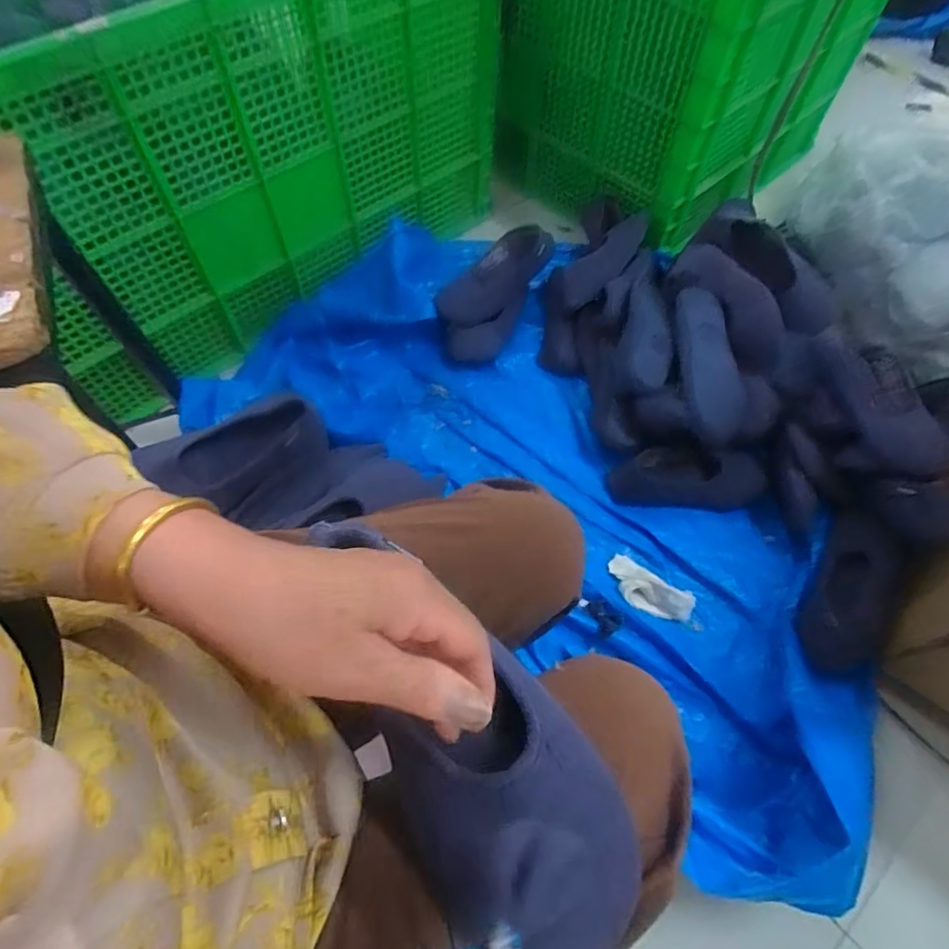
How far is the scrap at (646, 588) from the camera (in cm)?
84.4
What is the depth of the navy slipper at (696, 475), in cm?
92.1
